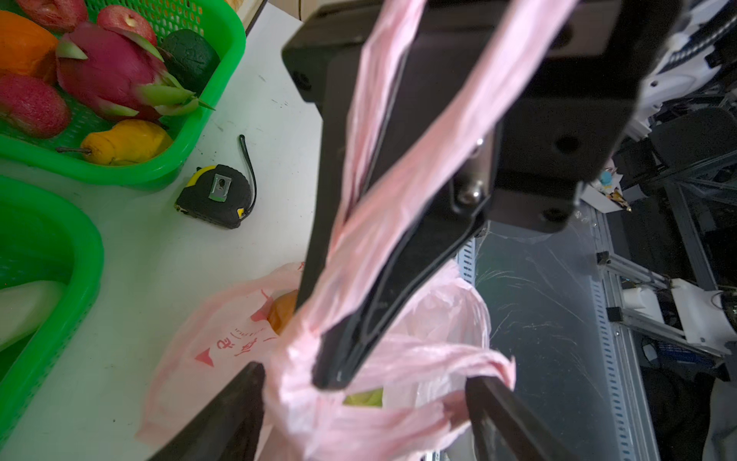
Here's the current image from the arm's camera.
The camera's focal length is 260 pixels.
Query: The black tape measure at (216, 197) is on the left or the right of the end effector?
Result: Left.
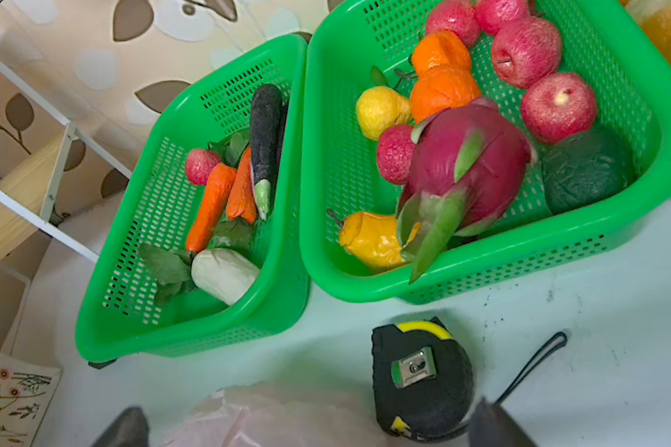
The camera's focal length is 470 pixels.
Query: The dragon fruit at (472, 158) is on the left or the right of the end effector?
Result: Right.
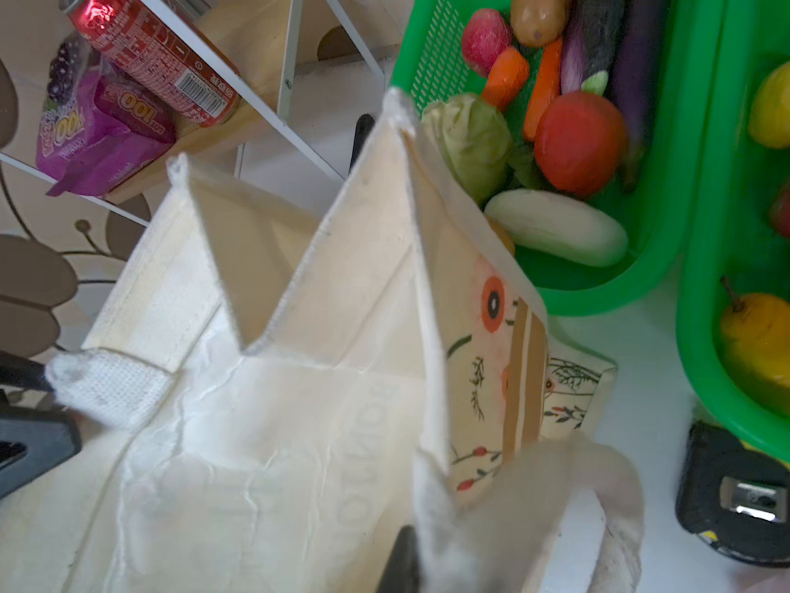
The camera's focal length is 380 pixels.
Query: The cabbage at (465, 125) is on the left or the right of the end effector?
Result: Right.
